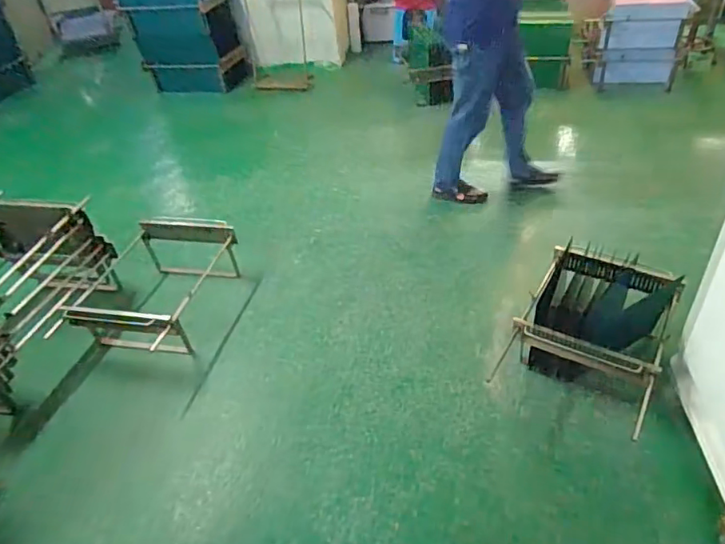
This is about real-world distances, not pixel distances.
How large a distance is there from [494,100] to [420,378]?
1.366 meters

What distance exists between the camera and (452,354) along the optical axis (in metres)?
1.866

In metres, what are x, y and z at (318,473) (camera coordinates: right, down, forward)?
(-0.127, 0.590, 1.567)

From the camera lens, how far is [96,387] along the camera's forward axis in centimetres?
193.6

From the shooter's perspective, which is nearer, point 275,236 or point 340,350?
point 340,350

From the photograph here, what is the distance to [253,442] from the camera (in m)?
1.700

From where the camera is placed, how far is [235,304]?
2.138m

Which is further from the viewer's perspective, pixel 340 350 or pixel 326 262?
pixel 326 262

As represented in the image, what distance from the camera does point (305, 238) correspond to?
250.1cm

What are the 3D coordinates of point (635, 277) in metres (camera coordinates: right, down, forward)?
(0.934, 0.017, 1.740)

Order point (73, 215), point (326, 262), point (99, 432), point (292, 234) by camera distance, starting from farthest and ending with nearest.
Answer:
point (292, 234) → point (326, 262) → point (73, 215) → point (99, 432)

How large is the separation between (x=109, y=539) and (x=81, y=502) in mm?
180

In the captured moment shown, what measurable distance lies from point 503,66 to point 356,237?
100.7cm

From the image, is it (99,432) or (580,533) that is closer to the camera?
(580,533)

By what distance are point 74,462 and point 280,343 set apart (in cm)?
73.3

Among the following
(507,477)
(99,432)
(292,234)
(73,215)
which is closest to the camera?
(507,477)

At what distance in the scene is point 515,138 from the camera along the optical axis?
8.497 ft

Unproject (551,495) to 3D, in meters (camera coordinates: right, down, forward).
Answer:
(0.528, 0.624, 1.441)

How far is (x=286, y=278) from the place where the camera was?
226.7cm

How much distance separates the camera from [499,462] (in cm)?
153.9

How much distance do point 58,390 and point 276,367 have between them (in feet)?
2.467

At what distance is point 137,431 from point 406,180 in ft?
5.977

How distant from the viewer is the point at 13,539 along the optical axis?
154.6 centimetres
